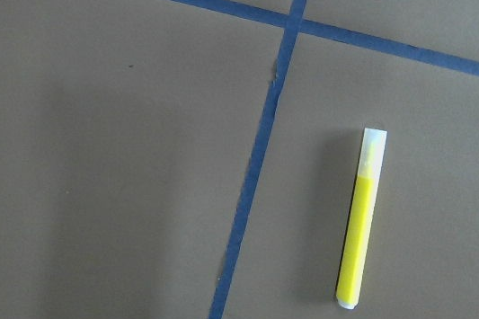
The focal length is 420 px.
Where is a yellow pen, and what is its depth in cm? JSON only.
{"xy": [359, 231], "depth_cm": 30.5}
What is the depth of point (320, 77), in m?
0.31
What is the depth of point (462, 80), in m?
0.31
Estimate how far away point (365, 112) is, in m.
0.31
